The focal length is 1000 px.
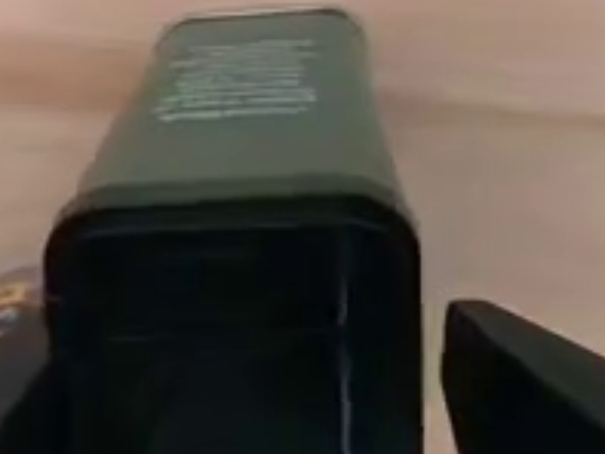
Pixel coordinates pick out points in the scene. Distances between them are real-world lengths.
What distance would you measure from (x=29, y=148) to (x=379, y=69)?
58 mm

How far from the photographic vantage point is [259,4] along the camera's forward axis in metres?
0.151

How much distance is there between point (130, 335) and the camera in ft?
0.281

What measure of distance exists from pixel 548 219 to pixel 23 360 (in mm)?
101

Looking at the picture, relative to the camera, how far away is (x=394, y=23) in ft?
0.500

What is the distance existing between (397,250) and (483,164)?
81mm

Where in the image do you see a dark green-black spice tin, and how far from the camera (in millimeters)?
(241, 142), 96 millimeters

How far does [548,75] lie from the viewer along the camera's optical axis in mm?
156

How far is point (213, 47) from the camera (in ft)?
0.442

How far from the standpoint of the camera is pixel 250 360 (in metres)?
0.086

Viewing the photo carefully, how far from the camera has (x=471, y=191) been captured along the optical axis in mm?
164

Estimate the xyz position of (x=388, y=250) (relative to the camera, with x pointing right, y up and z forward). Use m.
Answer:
(0.007, -0.002, 0.084)

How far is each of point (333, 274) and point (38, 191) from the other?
9.3 centimetres

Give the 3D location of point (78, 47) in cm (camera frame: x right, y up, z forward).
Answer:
(-3.6, 2.9, 15.4)

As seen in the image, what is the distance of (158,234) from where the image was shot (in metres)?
0.082
